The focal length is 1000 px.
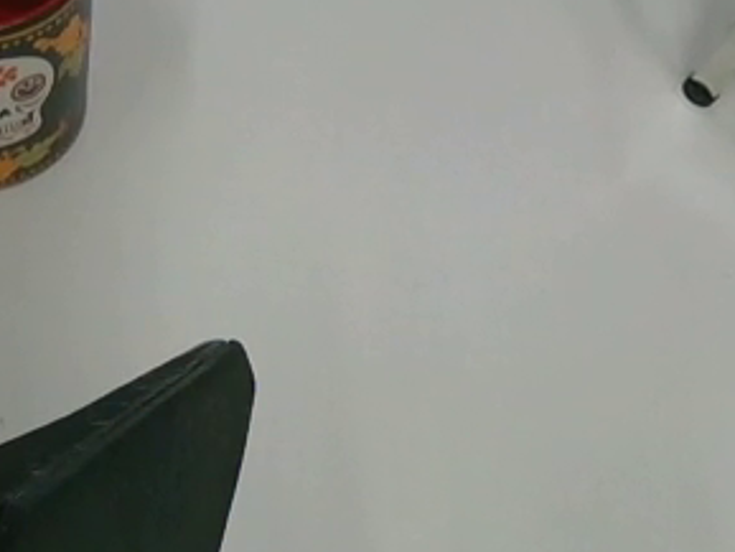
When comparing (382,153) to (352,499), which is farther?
(382,153)

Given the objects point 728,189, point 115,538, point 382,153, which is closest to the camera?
point 115,538

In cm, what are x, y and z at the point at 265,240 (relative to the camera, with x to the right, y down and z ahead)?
(-4.7, -1.7, 48.6)

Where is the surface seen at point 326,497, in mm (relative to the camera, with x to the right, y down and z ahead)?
(-16, 95, 439)

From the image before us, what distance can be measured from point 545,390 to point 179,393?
37.7 cm

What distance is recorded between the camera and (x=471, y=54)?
57.0 centimetres

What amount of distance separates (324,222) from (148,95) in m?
0.106

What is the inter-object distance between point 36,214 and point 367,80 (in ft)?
0.600

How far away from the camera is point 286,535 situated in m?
0.428

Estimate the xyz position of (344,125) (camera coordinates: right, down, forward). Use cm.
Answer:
(-1.1, -7.9, 52.6)

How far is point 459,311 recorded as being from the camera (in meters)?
0.494

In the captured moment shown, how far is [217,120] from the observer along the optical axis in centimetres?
50.9

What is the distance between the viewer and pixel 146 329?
45.4 cm

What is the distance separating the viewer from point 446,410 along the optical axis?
0.469m

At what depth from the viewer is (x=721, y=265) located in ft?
1.793

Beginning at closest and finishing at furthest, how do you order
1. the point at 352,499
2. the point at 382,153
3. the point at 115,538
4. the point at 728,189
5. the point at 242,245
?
the point at 115,538 < the point at 352,499 < the point at 242,245 < the point at 382,153 < the point at 728,189

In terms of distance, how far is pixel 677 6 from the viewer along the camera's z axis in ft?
2.081

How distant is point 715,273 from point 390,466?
0.740 feet

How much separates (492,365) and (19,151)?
23.2 centimetres

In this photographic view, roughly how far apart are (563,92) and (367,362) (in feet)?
0.703

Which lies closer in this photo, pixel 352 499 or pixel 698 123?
pixel 352 499

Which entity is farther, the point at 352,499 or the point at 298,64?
the point at 298,64

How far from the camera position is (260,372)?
457mm
